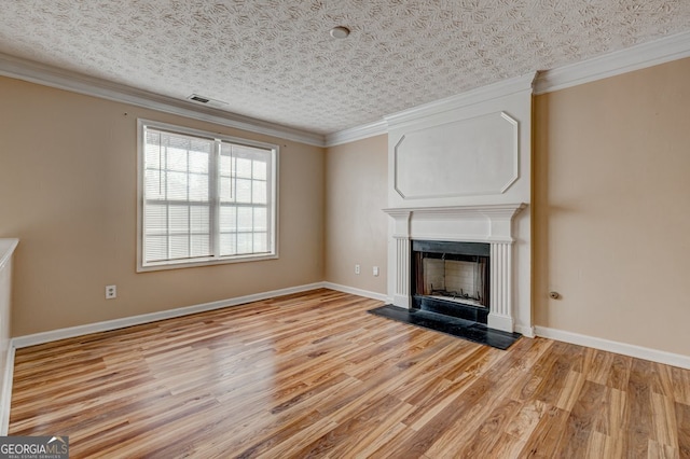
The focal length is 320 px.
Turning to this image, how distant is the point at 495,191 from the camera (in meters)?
3.29

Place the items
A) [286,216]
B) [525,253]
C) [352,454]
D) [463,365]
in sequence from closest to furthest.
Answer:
[352,454]
[463,365]
[525,253]
[286,216]

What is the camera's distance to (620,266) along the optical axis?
266 cm

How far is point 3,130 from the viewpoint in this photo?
2.71 m

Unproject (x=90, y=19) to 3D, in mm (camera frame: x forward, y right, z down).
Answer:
(2188, -1768, -1454)

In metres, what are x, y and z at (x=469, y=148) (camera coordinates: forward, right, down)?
(3.48, 1.37, -0.90)

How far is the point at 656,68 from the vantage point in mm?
2510

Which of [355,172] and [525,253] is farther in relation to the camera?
[355,172]

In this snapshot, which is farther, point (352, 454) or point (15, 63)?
point (15, 63)

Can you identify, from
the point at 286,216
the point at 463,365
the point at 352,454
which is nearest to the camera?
the point at 352,454

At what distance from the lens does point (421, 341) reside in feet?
9.71

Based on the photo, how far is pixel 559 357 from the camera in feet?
8.51

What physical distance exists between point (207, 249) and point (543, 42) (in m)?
4.04

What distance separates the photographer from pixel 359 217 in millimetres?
4789

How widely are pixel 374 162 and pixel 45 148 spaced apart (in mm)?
3589

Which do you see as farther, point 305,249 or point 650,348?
point 305,249

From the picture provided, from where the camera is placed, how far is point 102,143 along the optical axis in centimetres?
319

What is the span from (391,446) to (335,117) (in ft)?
12.2

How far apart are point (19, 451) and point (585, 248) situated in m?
4.00

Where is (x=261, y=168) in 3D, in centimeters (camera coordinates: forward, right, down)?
(458, -121, -88)

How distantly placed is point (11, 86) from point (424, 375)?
4198 mm

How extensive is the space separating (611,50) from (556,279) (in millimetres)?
1986

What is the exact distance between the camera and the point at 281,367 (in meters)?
2.41
